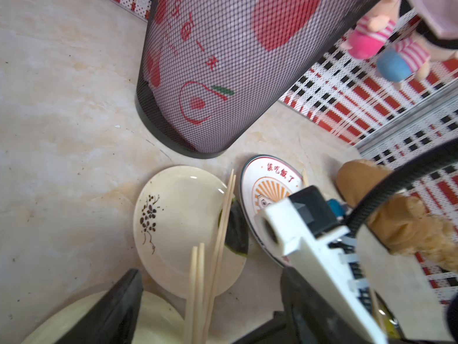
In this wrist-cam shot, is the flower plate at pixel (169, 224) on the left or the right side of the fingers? left
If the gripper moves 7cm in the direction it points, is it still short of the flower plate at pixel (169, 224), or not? Yes.
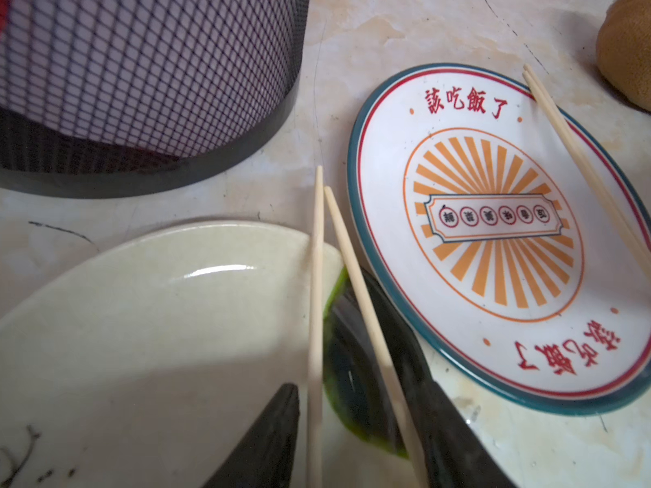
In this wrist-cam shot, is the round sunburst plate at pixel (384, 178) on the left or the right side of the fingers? right
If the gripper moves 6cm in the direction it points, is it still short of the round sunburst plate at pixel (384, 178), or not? Yes.
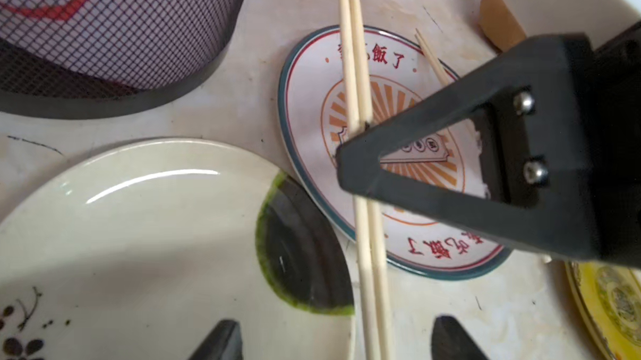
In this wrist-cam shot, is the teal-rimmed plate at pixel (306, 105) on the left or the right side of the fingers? left
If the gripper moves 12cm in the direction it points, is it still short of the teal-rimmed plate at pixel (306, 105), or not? Yes.
